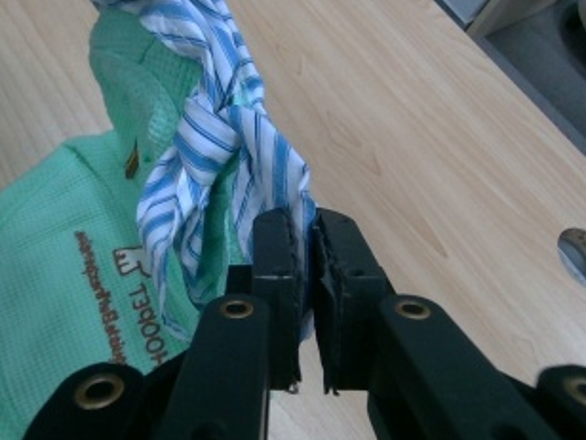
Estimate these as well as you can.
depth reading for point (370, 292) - 7.5 cm
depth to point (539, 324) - 28.0 cm
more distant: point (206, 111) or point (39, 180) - point (39, 180)
